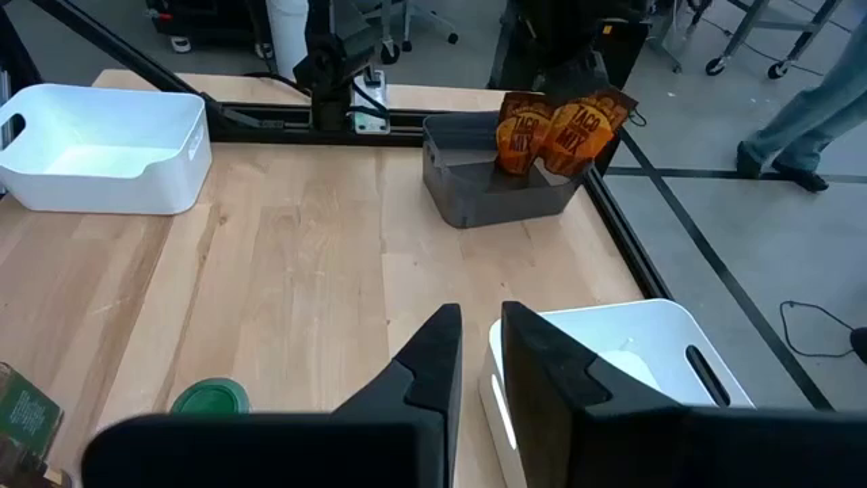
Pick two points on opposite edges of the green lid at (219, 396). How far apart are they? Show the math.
Physical size ≈ 4.0 cm
Opposite edges: (179, 396), (247, 396)
Apparent size = 247 − 179 = 68 px
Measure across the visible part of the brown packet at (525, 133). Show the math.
Physical size ≈ 6.1 cm
Opposite edges: (499, 125), (544, 140)
Apparent size = √((544 − 499)² + (140 − 125)²) = 47 px
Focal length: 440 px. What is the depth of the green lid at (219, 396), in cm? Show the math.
Distance = focal length × physical size / apparent size = 440 × 4.0 / 68 = 25.9 cm
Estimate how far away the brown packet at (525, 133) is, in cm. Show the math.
Distance = focal length × physical size / apparent size = 440 × 6.1 / 47 = 57.1 cm
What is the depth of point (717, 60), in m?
3.229
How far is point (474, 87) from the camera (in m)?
2.555
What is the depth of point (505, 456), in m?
0.351
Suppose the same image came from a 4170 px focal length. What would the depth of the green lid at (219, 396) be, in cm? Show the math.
Distance = focal length × physical size / apparent size = 4170 × 4.0 / 68 = 245.3 cm
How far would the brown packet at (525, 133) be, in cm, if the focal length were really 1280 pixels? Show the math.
Distance = focal length × physical size / apparent size = 1280 × 6.1 / 47 = 166.1 cm
